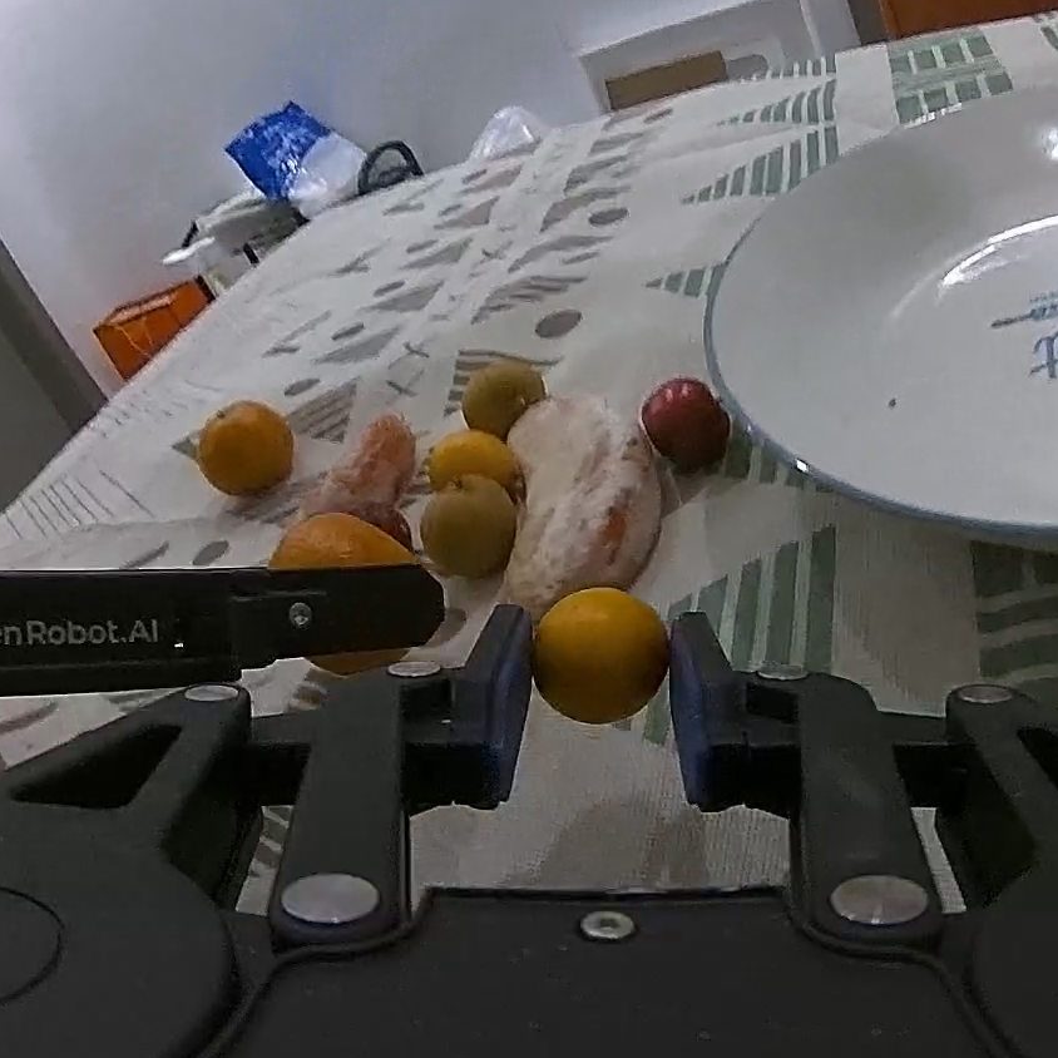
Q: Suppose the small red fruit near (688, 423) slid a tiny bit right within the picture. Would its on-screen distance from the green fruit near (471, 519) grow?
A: yes
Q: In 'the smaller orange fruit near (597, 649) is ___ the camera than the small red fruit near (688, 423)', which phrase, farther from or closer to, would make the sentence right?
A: closer to
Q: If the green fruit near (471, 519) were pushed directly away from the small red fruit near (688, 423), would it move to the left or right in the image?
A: left
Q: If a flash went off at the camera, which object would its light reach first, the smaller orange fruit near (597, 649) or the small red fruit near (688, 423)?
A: the smaller orange fruit
